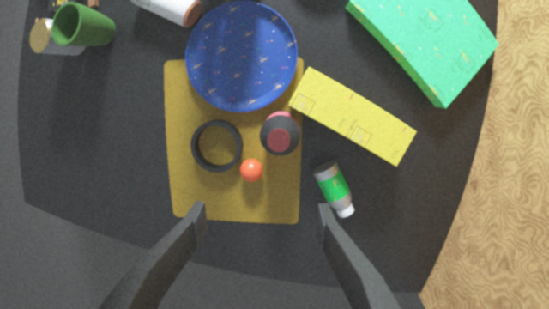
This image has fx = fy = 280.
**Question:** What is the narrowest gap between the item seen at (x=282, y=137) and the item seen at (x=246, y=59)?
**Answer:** 1.8 cm.

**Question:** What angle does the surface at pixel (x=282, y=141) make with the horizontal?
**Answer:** 0 degrees.

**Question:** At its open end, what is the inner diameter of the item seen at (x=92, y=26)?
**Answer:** 6.8 cm.

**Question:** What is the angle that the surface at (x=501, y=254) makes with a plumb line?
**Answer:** 0 degrees.

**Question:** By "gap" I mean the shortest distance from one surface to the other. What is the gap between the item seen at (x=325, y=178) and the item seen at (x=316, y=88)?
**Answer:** 4.9 cm.

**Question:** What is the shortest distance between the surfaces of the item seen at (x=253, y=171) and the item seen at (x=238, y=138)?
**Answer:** 0.9 cm.

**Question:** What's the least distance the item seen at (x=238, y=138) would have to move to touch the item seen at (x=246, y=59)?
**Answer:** 2.0 cm.

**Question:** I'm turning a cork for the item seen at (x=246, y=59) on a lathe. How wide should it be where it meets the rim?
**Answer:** 18.9 cm.

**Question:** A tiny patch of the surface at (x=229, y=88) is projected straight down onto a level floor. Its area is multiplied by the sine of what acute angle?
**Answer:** 90 degrees.

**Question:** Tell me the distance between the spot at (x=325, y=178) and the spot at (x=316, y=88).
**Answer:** 15.5 cm.

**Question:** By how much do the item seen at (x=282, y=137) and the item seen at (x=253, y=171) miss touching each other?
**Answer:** 4.0 cm.

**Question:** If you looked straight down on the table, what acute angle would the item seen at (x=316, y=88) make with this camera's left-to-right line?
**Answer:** 28 degrees.

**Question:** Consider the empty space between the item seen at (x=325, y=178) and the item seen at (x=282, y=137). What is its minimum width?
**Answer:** 6.3 cm.

